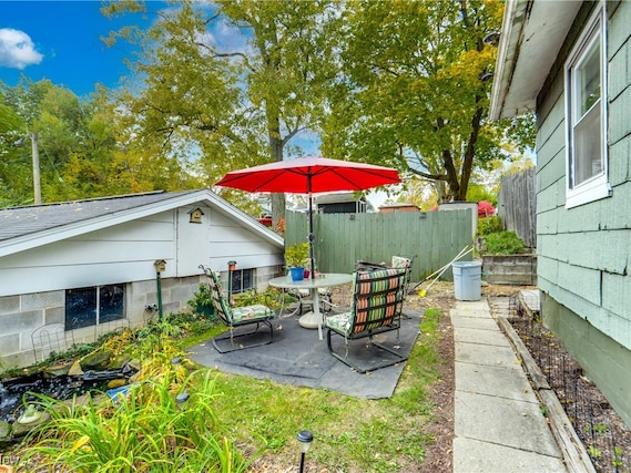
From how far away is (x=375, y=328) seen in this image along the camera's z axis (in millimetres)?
3551

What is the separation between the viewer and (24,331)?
359 cm

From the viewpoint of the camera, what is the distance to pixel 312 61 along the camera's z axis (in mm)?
12046

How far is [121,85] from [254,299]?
10721 millimetres

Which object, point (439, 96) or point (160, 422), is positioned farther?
point (439, 96)

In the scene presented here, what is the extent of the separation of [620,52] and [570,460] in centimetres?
249

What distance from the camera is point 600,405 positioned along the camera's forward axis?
2.43m

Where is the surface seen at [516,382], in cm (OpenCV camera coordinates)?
(175, 127, 283)

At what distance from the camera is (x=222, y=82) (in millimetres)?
11737

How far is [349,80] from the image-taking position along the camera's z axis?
12262 millimetres

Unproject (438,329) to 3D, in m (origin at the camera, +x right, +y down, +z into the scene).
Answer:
(1.70, 1.28, 4.47)

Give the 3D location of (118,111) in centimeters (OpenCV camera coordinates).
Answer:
(-728, -462, 1186)

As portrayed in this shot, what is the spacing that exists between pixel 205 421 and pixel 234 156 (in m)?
11.2

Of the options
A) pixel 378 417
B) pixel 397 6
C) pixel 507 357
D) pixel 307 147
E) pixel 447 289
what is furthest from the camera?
pixel 307 147

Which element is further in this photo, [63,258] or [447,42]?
[447,42]

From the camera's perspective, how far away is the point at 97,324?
4.29m

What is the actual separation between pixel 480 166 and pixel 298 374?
13743 mm

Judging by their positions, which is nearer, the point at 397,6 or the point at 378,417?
the point at 378,417

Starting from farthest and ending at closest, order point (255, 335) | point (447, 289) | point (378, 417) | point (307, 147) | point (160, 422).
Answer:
1. point (307, 147)
2. point (447, 289)
3. point (255, 335)
4. point (378, 417)
5. point (160, 422)

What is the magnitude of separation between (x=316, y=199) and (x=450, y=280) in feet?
39.4

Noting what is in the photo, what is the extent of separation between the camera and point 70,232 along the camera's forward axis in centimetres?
377

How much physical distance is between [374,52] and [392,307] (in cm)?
1071

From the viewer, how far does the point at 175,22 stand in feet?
36.9
